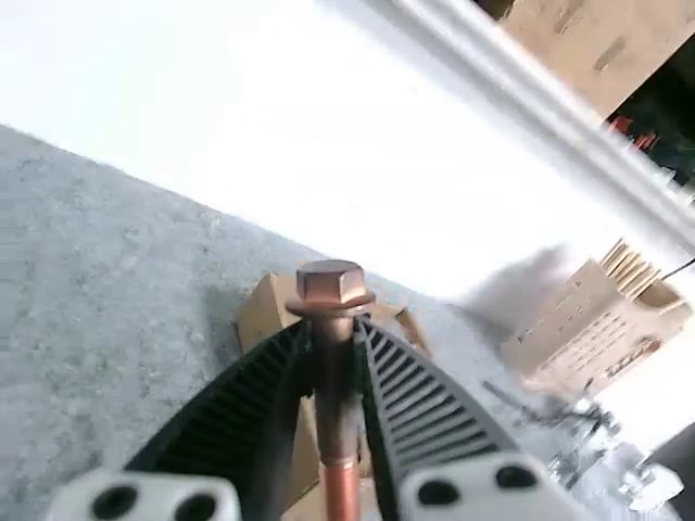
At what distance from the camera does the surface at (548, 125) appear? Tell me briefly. It's 485 mm away.
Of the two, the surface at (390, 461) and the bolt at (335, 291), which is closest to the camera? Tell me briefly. Should be the surface at (390, 461).
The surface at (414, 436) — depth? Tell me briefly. 87 mm.
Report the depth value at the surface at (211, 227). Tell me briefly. Approximately 448 mm.
